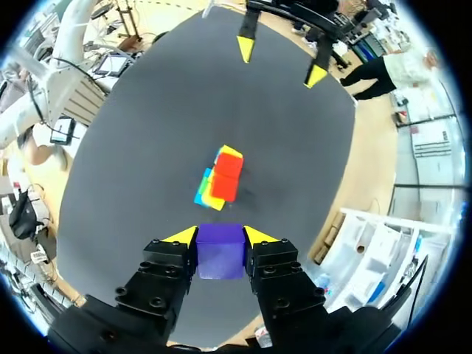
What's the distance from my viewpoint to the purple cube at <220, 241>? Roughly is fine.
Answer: 8 cm.
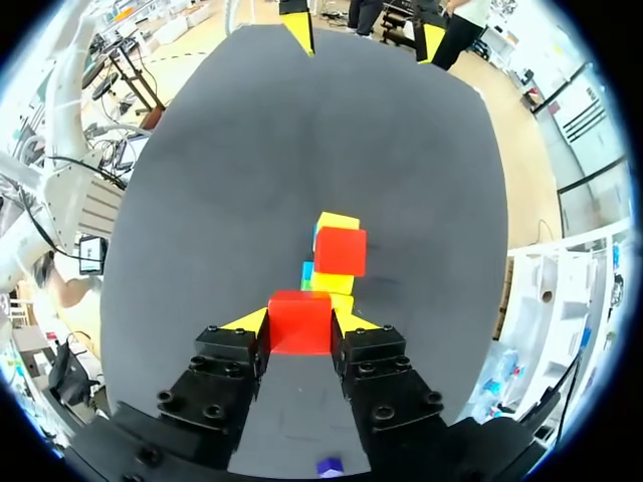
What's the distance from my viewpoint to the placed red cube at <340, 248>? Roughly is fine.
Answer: 13 cm.
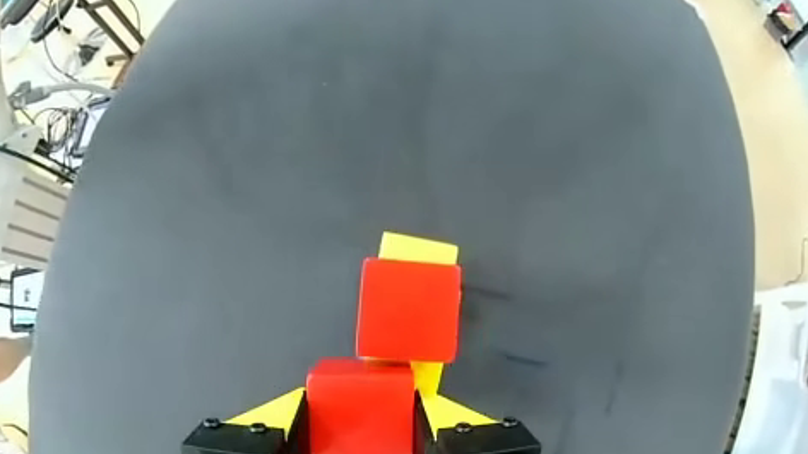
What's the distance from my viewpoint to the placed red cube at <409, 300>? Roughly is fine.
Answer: 11 cm.
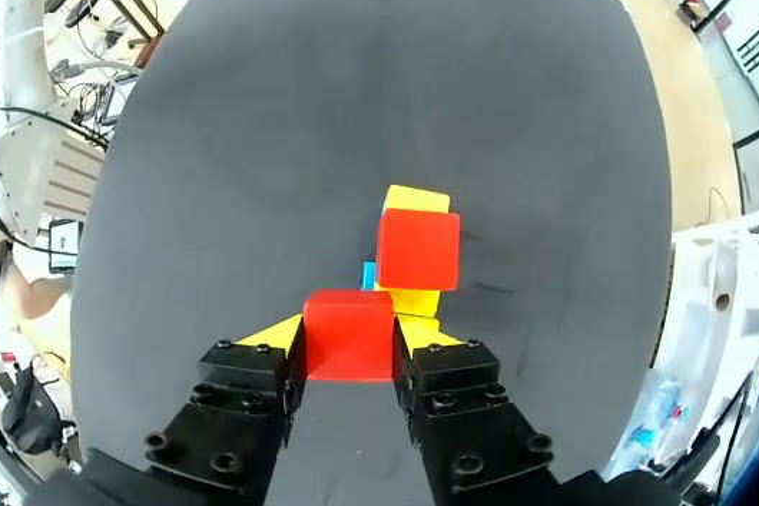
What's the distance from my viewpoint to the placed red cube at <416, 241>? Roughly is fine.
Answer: 11 cm.
